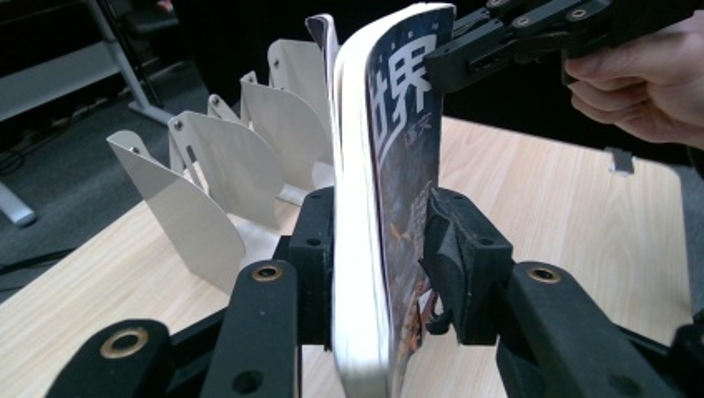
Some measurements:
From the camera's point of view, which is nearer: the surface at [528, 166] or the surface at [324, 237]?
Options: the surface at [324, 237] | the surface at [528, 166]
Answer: the surface at [324, 237]
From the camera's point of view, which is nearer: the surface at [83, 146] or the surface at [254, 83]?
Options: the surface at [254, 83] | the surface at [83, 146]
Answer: the surface at [254, 83]
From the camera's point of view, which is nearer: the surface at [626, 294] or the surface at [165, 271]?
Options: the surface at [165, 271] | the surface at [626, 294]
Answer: the surface at [626, 294]
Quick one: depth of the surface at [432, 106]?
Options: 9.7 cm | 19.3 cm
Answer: 19.3 cm
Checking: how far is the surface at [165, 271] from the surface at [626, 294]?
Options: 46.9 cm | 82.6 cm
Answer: 46.9 cm
